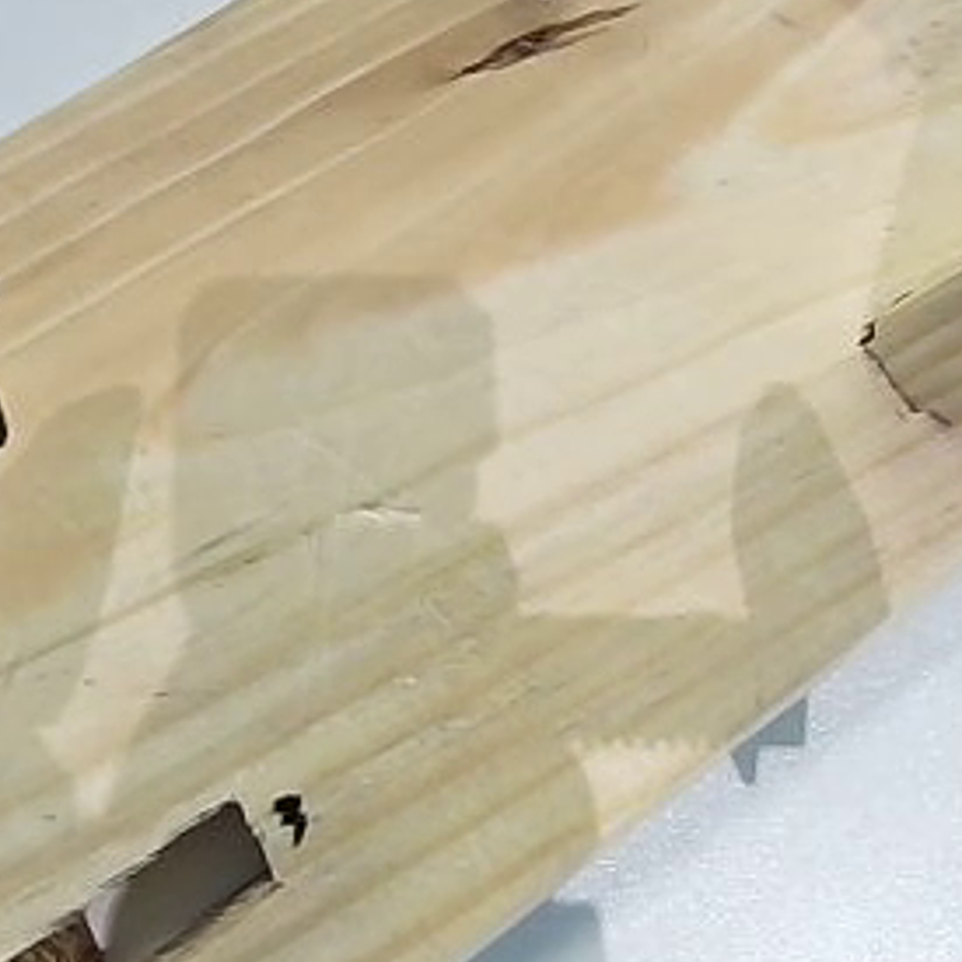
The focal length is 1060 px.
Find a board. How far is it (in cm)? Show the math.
Pixel: (460, 467)
Edges: (139, 62), (603, 841)
Apparent span = √((603 - 139)² + (841 - 62)²) = 907 px
Physical span ≈ 13.8 cm
Depth = focal length × physical span / apparent span = 1060 × 13.8 / 907 = 16.1 cm
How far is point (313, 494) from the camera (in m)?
0.147
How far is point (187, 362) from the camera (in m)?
0.156
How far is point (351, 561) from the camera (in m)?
0.143
